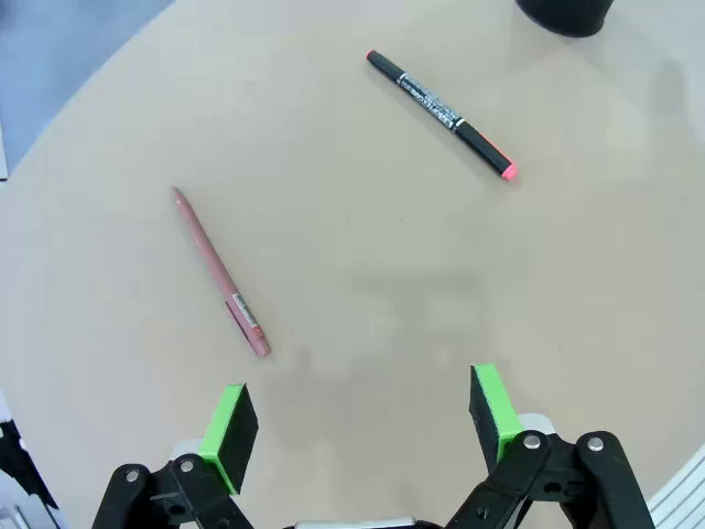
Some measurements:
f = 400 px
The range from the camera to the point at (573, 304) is 229 millimeters.
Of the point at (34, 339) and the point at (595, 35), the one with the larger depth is the point at (34, 339).
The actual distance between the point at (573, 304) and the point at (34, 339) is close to 459 millimeters.
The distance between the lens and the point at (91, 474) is 274 millimeters.
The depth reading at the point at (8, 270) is 314 millimeters.
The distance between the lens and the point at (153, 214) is 284 millimeters.
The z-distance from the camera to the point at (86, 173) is 303 millimeters.
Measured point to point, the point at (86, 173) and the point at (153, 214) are 102 millimeters apart.
